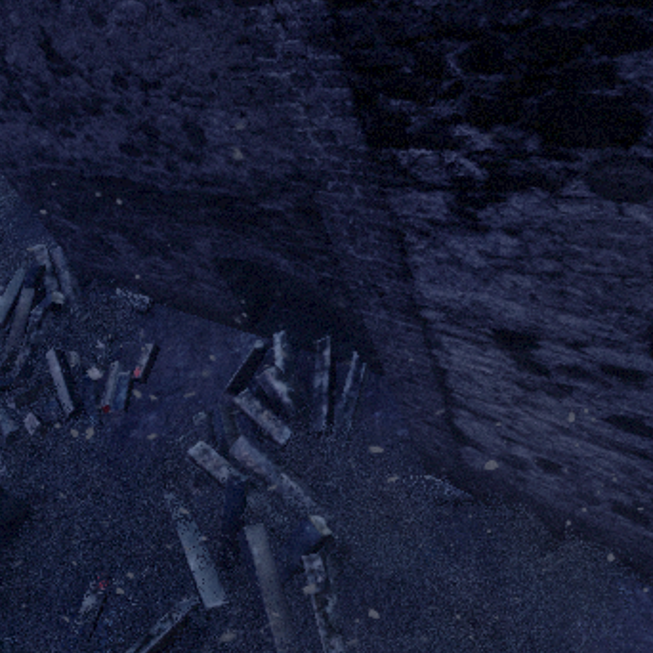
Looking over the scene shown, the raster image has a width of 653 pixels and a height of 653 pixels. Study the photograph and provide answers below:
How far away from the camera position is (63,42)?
4377mm

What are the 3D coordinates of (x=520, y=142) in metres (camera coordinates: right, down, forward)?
(0.68, -0.67, 2.31)

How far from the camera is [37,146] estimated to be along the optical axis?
6136mm

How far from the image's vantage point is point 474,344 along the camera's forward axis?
352cm

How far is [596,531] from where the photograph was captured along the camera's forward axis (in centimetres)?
454

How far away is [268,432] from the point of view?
5.93 metres

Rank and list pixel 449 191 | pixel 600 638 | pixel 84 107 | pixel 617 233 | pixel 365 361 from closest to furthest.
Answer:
pixel 617 233
pixel 449 191
pixel 600 638
pixel 84 107
pixel 365 361

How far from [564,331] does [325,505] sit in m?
3.02

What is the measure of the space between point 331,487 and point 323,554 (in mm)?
686

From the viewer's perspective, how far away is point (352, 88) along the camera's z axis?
2483mm

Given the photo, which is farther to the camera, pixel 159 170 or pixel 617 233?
pixel 159 170

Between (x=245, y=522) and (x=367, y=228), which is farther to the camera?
(x=245, y=522)

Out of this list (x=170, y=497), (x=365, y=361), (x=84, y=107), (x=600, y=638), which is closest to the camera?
(x=600, y=638)

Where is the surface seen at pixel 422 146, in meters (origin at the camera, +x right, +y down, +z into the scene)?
(0.37, -0.74, 2.55)

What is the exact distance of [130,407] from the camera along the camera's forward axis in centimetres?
710

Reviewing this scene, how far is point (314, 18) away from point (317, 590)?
156 inches

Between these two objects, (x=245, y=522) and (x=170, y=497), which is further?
(x=170, y=497)

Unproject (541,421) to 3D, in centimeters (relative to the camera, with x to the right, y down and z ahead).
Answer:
(117, 51, 379)

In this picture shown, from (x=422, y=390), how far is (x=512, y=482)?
0.99m

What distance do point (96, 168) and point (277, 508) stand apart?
12.2ft

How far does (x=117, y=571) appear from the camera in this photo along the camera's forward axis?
5.70 metres

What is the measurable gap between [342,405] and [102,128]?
3.47 metres

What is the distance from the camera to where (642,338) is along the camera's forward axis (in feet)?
9.26
